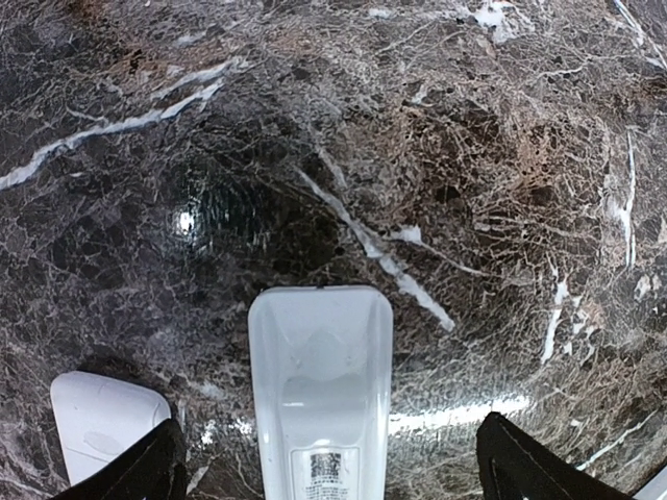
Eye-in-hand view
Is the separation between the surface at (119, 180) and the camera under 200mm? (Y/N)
Y
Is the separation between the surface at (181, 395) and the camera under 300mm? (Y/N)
Y
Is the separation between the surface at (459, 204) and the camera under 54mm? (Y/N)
N
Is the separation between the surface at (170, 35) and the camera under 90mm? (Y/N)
N
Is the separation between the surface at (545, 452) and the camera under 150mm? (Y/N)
Y
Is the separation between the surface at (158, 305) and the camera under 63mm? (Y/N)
N
